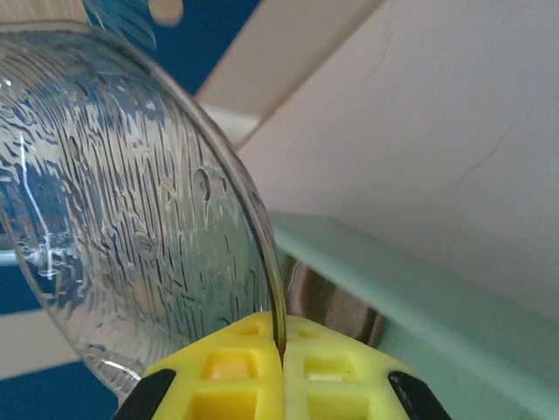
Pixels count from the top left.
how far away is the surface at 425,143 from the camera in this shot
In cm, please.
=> The camera is 36.5 cm from the surface at 425,143.
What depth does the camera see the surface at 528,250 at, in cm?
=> Maybe 29.4 cm.
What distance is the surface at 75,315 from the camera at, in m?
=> I'd estimate 0.181 m.
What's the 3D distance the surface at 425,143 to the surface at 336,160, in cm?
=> Approximately 11.8 cm.
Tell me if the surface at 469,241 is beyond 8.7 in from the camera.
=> Yes.
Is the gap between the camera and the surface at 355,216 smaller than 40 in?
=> Yes.
